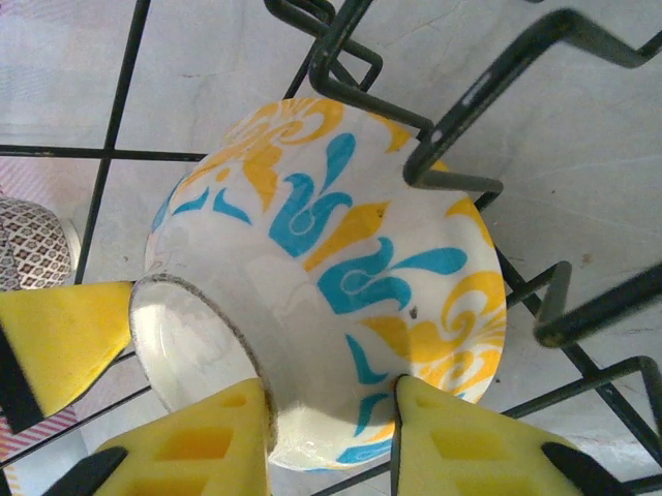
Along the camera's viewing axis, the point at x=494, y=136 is 0.126 meters out.
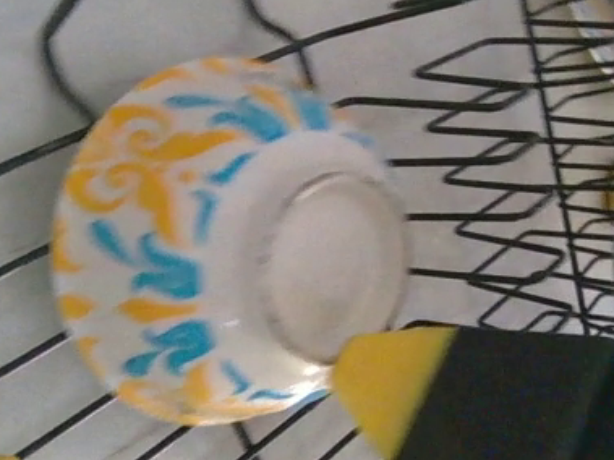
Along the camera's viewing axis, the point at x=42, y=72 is 0.201 meters out.
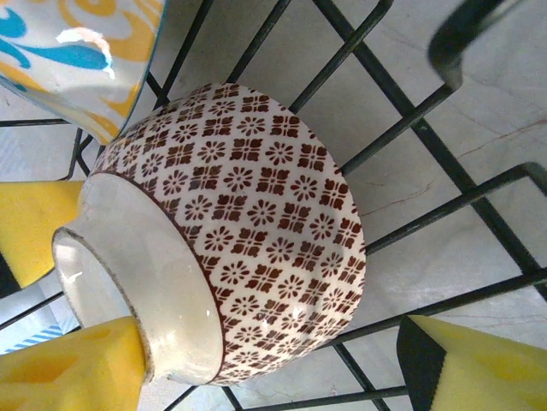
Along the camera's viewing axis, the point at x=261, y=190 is 0.086 meters out.
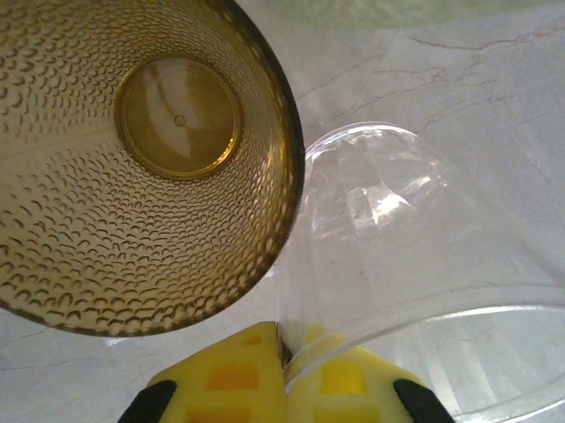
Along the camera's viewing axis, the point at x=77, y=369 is 0.176 meters out.
